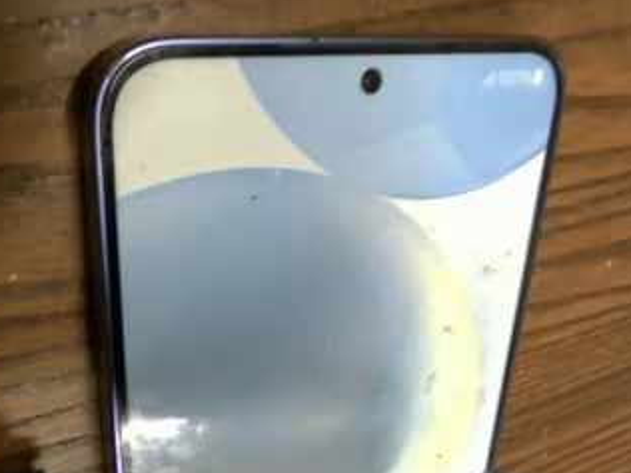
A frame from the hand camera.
From where the picture was taken, the spot at <56, 92> is about 3.0 inches away.
The z-distance from the camera to the spot at <38, 176> is 3.0 inches.
The spot at <330, 18> has a depth from the camera of 3.7 inches.
Measured from the camera, the spot at <220, 230> is 3.5 inches away.
The direct distance between the spot at <250, 296> and the spot at <220, 230> works out to 0.5 inches.
